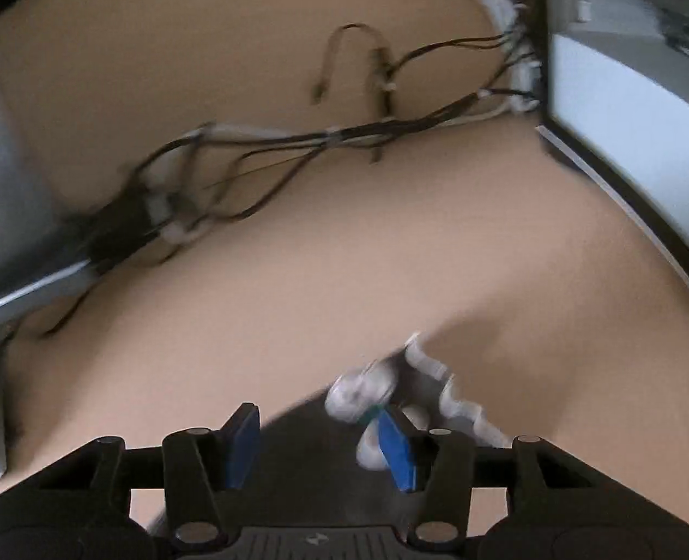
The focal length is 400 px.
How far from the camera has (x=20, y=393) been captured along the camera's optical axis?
265 millimetres

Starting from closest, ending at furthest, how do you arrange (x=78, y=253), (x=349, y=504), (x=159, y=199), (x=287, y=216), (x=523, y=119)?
1. (x=349, y=504)
2. (x=78, y=253)
3. (x=159, y=199)
4. (x=287, y=216)
5. (x=523, y=119)

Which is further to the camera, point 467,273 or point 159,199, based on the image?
point 159,199

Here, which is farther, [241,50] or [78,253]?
[241,50]

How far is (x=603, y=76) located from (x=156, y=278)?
40.4 cm

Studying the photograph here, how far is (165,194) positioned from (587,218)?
13.36 inches

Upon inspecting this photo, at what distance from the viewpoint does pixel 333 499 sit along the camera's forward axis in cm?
16.0

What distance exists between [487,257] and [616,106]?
0.163 m

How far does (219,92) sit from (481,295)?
0.941 feet

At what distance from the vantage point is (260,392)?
0.230 metres

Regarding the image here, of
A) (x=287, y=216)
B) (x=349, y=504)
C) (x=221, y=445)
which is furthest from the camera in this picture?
(x=287, y=216)

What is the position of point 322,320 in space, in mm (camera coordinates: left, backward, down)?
(14, -260, 26)

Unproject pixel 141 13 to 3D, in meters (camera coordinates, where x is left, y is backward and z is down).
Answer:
(0.170, -0.270, -0.242)

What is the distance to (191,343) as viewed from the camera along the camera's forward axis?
268mm

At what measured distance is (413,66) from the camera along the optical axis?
34.6 centimetres

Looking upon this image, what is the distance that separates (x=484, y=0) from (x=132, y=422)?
46.4 centimetres

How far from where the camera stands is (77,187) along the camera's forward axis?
0.361m

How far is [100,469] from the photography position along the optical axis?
6.4 centimetres

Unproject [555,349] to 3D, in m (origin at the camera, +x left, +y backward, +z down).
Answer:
(-0.123, -0.211, 0.038)

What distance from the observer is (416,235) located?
299 millimetres

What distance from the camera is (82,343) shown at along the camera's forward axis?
0.958 ft

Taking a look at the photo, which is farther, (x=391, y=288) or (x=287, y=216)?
(x=287, y=216)

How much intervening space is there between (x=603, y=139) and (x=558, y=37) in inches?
3.80
